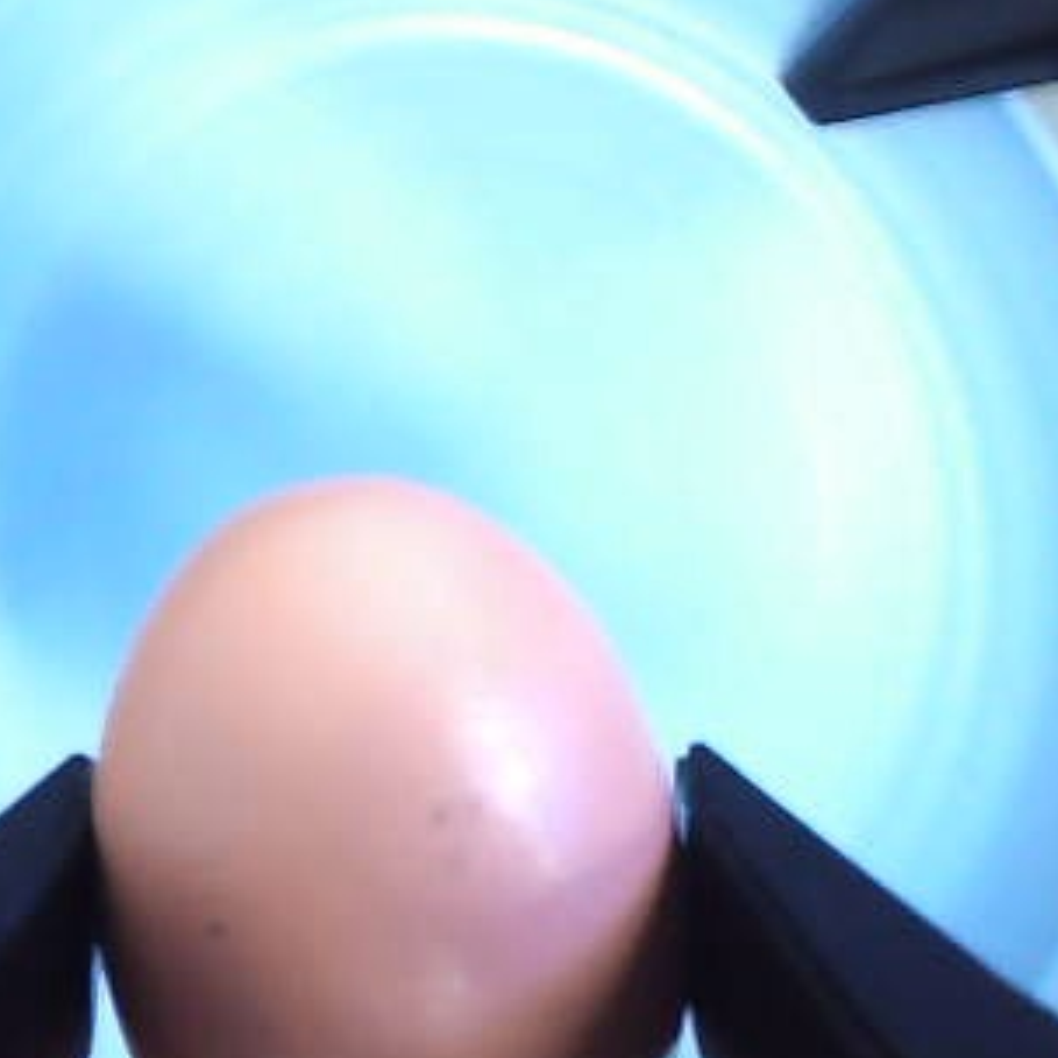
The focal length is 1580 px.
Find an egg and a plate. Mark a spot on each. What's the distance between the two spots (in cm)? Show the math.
Egg: at (382, 787), depth ~ 9.9 cm
Plate: at (364, 141), depth ~ 27.7 cm
Gap in the image plane ~ 7.1 cm
Depth gap = 27.7 - 9.9 = 17.8 cm
Total distance = sqrt(gap in the image plane**2 + depth gap**2) = sqrt(7.1**2 + 17.8**2) = 19.2 cm
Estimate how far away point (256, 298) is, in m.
0.27
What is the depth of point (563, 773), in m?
0.10
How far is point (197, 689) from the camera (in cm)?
10.6
